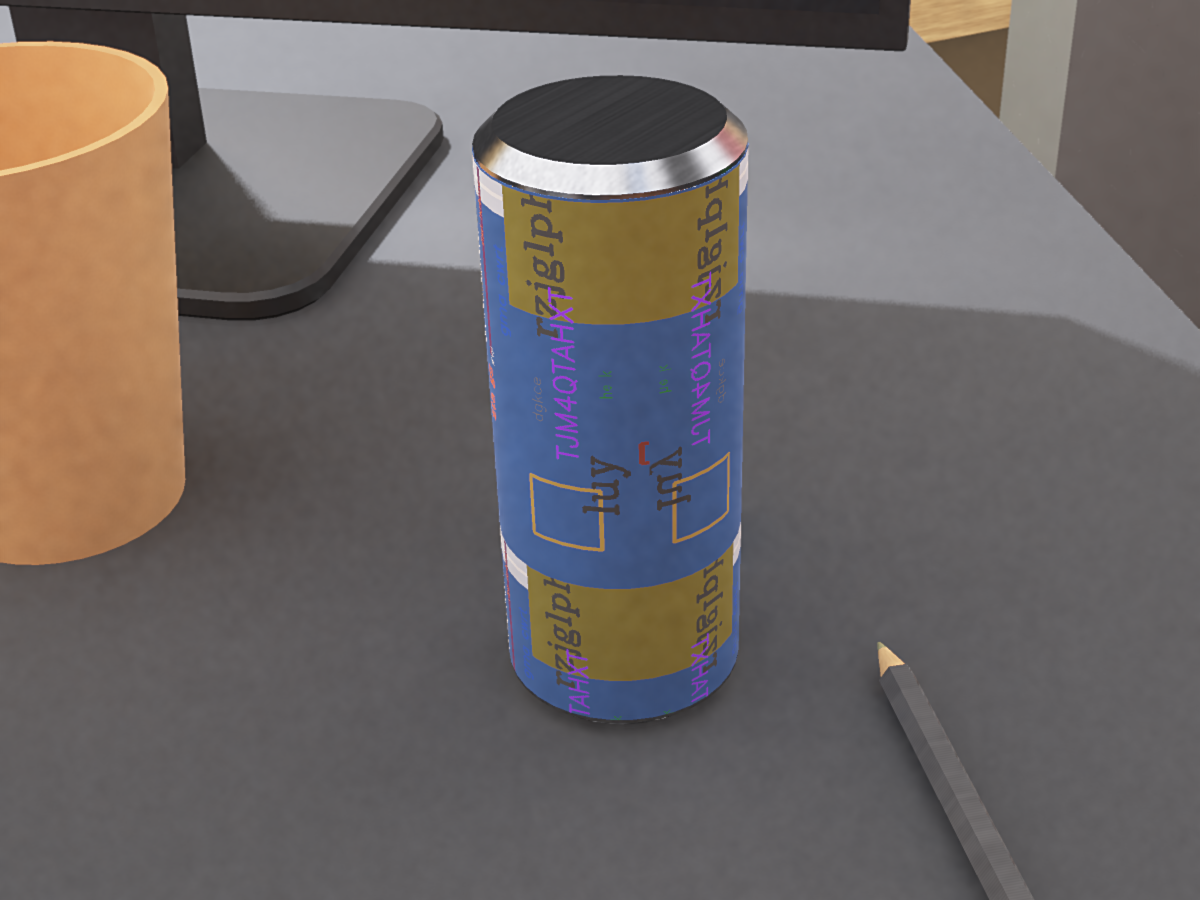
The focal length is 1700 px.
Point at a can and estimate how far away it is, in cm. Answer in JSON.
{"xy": [616, 387], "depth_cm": 32.7}
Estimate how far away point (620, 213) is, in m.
0.308
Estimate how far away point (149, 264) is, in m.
0.410
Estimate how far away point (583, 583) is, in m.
0.355
